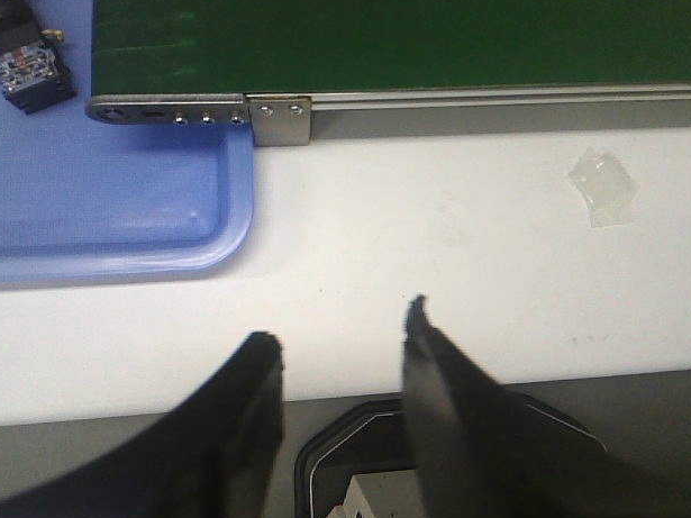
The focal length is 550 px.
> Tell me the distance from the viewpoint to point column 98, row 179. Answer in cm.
The depth is 33.4 centimetres.
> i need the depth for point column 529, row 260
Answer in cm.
Looks like 36.4 centimetres.
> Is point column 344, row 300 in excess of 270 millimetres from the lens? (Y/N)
Y
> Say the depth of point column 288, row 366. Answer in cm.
The depth is 33.5 centimetres.
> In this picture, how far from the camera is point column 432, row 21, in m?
Around 0.298 metres.
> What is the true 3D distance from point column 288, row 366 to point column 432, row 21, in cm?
21.4 centimetres or so.
